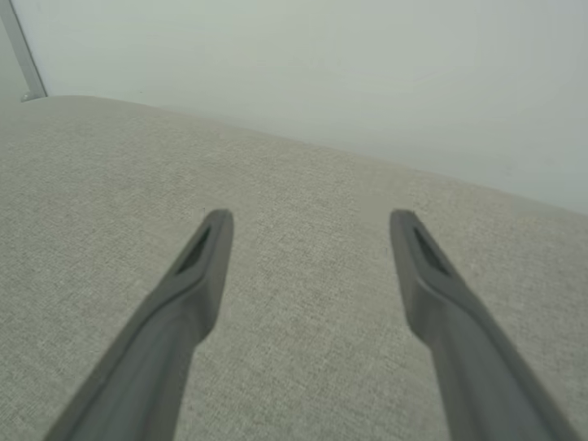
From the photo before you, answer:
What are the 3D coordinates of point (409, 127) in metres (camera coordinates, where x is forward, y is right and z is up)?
(0.499, 0.148, 0.120)

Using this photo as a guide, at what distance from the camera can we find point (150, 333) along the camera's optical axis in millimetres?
72

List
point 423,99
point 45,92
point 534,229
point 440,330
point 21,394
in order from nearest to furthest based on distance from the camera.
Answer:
point 440,330 < point 21,394 < point 534,229 < point 423,99 < point 45,92

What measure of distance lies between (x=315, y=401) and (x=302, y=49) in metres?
0.46

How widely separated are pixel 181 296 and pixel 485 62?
0.45 m

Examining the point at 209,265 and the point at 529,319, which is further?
the point at 529,319

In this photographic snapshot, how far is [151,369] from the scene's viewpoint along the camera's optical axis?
6.7 cm

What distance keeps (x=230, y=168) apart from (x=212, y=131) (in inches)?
4.45

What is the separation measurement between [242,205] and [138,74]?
53.5cm

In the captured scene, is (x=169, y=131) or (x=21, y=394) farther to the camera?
(x=169, y=131)

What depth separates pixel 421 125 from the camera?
489mm

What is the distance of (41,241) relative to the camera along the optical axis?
275mm

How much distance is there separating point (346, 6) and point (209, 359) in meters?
0.43

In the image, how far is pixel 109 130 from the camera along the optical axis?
0.43 m

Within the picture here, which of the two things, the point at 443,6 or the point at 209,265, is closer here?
the point at 209,265

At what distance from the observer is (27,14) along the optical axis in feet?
2.59

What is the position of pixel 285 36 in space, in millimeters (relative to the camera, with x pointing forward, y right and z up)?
(520, -11, 248)

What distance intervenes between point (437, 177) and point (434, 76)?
6.60 inches

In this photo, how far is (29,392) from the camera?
191mm

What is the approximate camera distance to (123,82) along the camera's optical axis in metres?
0.74

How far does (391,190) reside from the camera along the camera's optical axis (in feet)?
1.06

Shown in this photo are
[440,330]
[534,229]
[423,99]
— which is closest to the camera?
[440,330]

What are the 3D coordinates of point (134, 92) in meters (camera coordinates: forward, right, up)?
(0.739, -0.299, 0.241)
